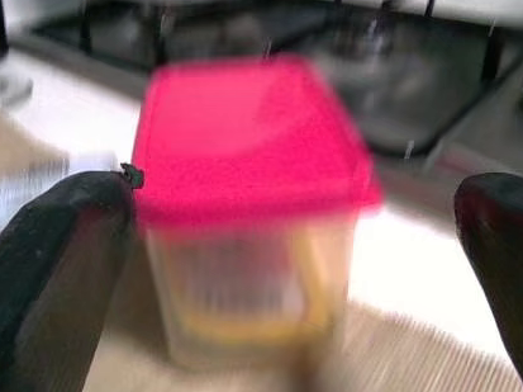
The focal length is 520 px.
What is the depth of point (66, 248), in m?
0.068
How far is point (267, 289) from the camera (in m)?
0.149
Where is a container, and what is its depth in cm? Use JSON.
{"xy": [256, 163], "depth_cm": 14.1}
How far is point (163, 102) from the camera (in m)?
0.180
